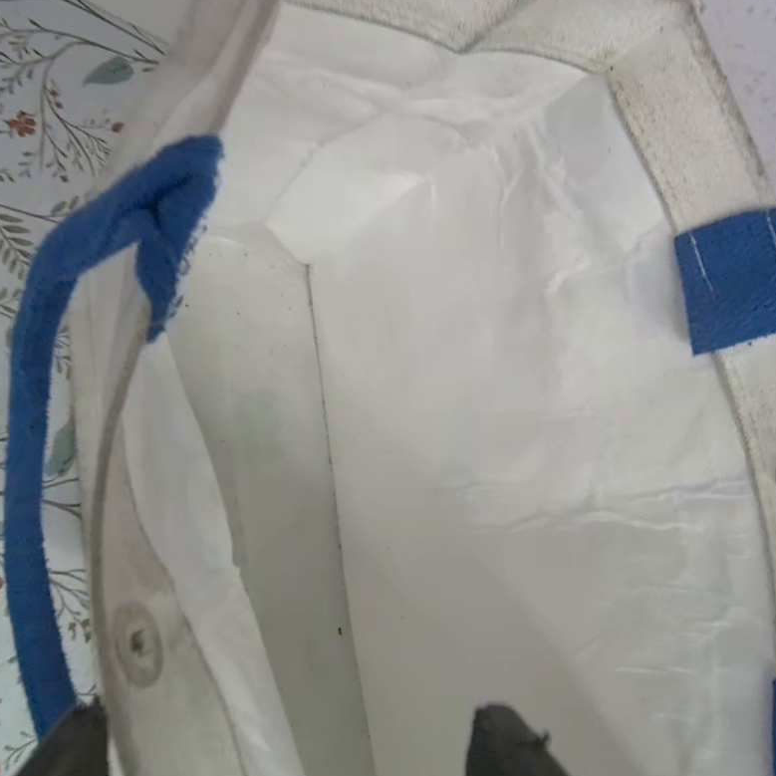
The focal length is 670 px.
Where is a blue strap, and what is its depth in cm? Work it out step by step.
Position in the image: (746, 262)
Edge pixels: (730, 218), (765, 335)
Size in pixels = sqrt((765 - 730)^2 + (335 - 218)^2) = 122 px
True size: about 3.5 cm
Distance = focal length * true size / size in pixels = 670 * 3.5 / 122 = 19.2 cm
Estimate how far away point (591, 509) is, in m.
0.25
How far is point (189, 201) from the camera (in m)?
0.13
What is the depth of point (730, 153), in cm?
20.0
